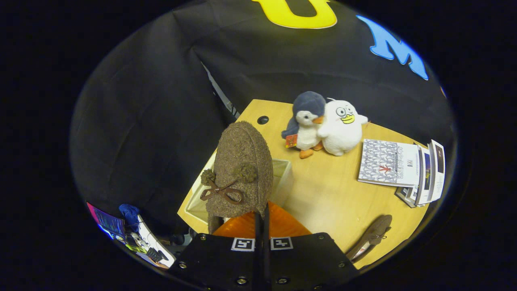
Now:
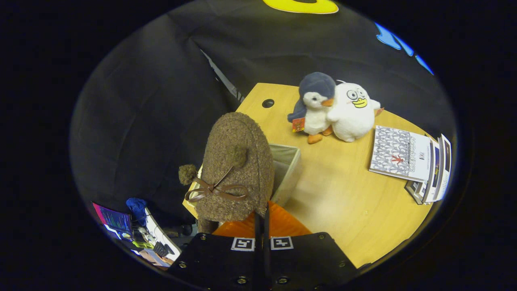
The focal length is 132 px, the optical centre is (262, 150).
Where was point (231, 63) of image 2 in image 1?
[229, 78]
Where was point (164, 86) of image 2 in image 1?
[164, 96]
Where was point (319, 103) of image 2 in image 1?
[310, 121]
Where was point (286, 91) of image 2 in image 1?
[280, 108]
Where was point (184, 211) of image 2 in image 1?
[177, 221]
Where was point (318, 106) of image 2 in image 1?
[309, 123]
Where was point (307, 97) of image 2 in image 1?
[300, 115]
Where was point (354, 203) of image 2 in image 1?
[345, 211]
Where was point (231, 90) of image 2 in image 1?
[226, 105]
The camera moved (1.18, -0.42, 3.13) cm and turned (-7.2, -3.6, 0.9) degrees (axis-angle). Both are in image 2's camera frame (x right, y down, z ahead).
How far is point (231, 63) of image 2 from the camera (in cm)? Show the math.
In image 1: (229, 78)
Lens distortion: too large to triangulate
Estimated depth ≈ 60.3 cm
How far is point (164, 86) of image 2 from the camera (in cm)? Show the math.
In image 1: (164, 96)
Lens distortion: too large to triangulate
Estimated depth ≈ 49.8 cm
